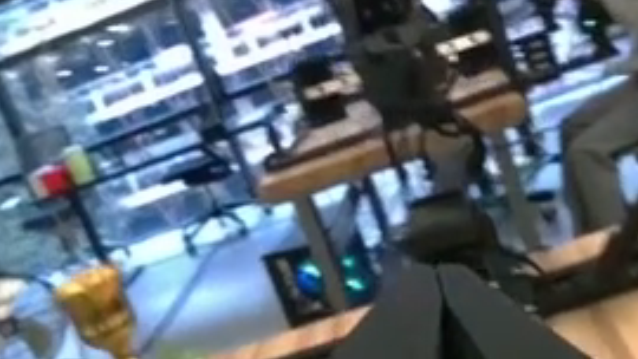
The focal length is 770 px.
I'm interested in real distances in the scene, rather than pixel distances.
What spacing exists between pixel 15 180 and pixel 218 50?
5.167ft

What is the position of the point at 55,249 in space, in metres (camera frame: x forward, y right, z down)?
(5.064, -1.692, 0.450)

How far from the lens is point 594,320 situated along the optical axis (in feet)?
2.566

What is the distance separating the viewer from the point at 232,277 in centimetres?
420.7

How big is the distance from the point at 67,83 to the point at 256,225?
1.473 metres

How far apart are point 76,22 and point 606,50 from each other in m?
3.469

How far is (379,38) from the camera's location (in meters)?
0.689

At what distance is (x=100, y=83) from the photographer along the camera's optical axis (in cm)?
485.9

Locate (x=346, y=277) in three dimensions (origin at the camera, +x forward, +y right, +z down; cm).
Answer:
(249.6, 9.2, 31.8)

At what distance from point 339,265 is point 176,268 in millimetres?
2600

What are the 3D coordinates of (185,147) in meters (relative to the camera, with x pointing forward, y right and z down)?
(4.848, -0.823, -0.200)

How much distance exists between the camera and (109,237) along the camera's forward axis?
16.468 ft

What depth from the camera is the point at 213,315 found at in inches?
147.56

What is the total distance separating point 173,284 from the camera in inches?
177.67

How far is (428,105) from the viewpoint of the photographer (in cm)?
68.1

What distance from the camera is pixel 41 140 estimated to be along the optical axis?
16.243ft

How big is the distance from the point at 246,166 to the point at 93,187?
1004mm

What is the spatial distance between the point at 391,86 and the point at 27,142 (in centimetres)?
472.4
